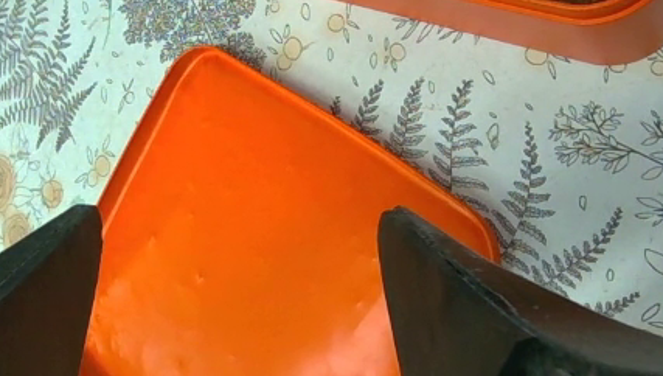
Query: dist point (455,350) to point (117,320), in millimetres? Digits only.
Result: 280
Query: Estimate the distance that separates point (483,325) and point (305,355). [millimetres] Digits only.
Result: 211
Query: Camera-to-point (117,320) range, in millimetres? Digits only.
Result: 345
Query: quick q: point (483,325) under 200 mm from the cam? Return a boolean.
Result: true
